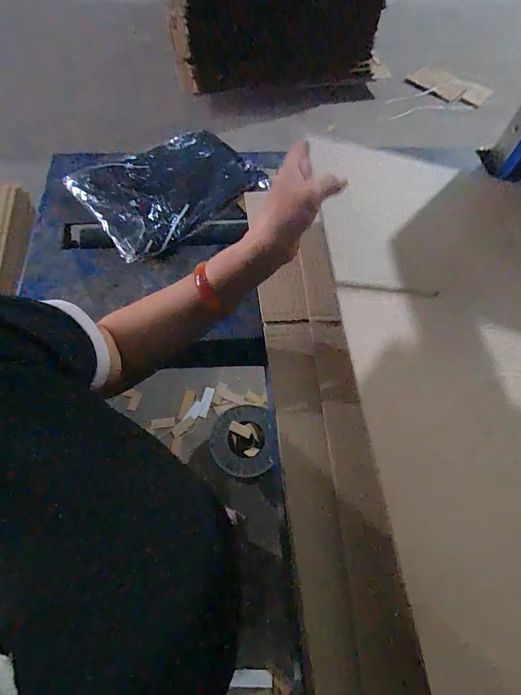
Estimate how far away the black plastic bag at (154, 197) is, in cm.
58.4
